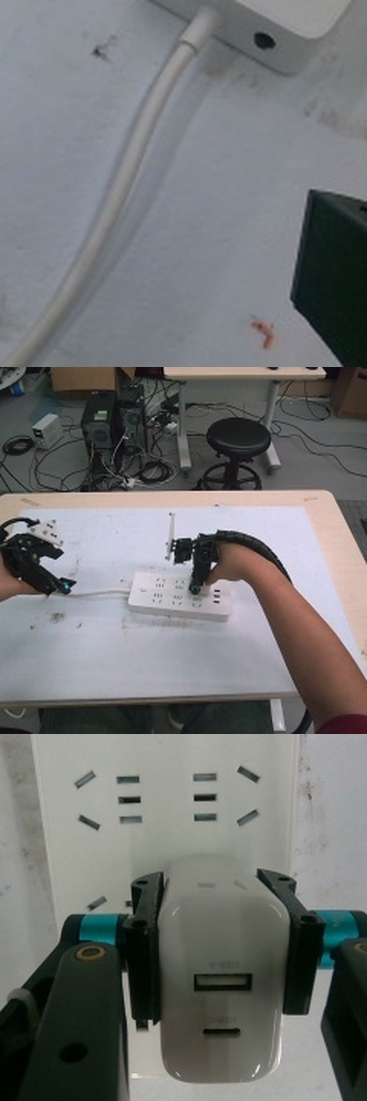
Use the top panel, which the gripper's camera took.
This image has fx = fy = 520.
Q: does the surface at (171, 37) exceed 100 millimeters in distance from the camera
A: yep
Q: does the surface at (96, 8) exceed 100 millimeters in distance from the camera
A: yep
Q: does the surface at (87, 186) exceed 300 millimeters in distance from the camera
A: nope
Q: does the surface at (188, 207) exceed 100 millimeters in distance from the camera
A: yep
Q: does the surface at (8, 123) exceed 500 millimeters in distance from the camera
A: nope
